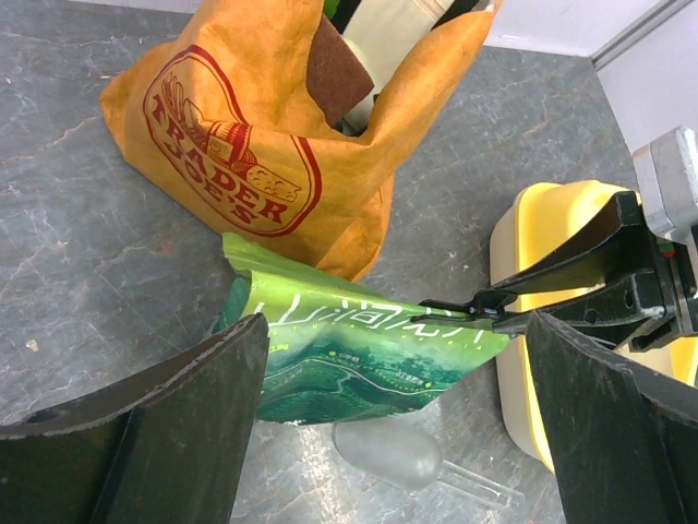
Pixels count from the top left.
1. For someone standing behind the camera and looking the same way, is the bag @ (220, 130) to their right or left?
Left
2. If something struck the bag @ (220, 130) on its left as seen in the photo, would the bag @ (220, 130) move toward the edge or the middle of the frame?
The middle
